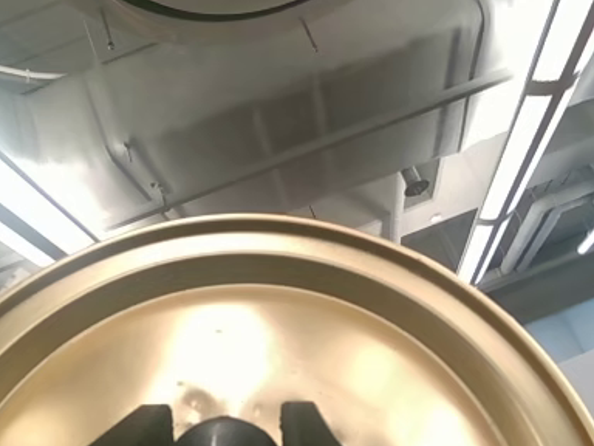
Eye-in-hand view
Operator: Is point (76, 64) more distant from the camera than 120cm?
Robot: yes
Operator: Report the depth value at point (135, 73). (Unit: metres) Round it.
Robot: ~2.25m
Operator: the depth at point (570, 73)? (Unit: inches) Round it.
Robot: ~87in
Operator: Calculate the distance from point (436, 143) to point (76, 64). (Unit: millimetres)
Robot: ~1518mm
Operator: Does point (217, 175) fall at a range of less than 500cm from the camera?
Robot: yes
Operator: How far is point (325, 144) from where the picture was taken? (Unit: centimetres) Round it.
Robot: ~245cm
